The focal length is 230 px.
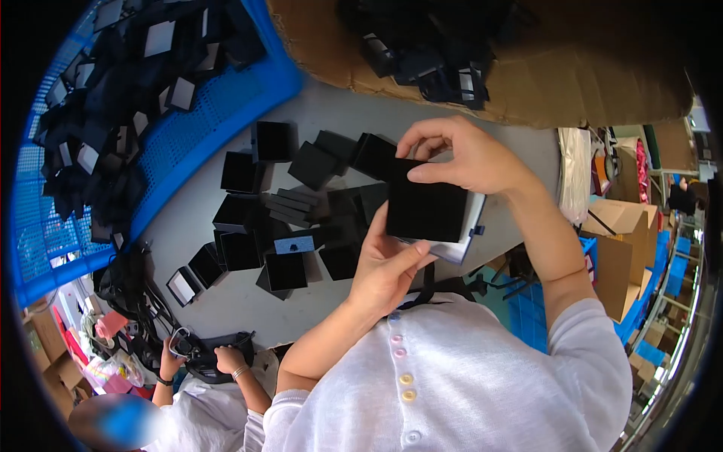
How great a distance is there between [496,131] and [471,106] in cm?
13.3

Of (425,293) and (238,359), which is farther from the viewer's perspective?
(238,359)

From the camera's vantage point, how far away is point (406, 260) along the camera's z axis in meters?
0.234

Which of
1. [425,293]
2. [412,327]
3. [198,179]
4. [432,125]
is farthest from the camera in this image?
[198,179]

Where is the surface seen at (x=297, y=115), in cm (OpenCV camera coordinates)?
(-16.9, -26.2, 47.0)

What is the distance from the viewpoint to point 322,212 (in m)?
0.523

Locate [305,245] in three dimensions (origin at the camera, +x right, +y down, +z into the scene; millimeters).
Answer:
(-126, 29, 432)

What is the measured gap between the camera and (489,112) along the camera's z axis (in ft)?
1.717

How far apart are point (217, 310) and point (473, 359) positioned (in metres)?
0.631

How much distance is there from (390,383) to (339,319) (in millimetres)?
104

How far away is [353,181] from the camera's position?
1.717 ft

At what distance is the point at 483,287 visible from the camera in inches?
55.51

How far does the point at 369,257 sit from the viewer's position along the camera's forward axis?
257mm

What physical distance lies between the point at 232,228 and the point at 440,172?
1.387 feet

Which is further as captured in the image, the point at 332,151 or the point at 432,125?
the point at 332,151

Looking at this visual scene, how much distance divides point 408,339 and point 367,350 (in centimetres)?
4.8

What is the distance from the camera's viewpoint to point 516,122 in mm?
517

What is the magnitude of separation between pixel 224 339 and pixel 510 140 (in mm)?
1034

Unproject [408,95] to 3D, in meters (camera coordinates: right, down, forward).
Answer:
(0.093, -0.335, 0.503)

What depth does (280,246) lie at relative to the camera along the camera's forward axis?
43.7 centimetres

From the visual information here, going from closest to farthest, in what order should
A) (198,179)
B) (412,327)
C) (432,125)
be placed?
1. (432,125)
2. (412,327)
3. (198,179)

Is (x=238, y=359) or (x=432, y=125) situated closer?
(x=432, y=125)

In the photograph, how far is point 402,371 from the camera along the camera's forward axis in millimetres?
207
